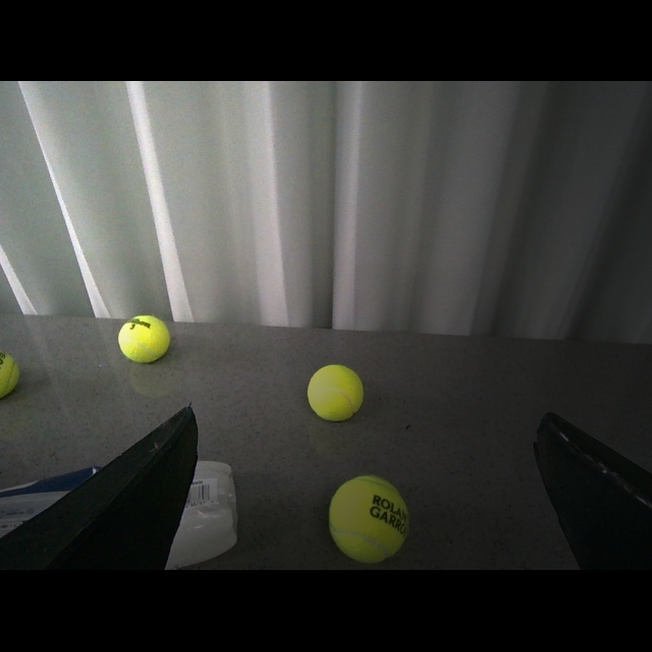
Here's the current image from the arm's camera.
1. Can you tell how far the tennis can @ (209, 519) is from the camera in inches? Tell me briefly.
I'd say 12.9 inches.
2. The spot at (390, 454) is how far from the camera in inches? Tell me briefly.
That's 17.9 inches.
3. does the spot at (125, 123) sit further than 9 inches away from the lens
yes
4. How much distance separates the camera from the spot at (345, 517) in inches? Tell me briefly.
Its depth is about 12.9 inches.
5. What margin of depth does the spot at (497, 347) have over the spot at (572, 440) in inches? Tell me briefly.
22.4 inches more distance.
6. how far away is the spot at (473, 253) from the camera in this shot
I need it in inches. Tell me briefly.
23.8 inches, roughly.
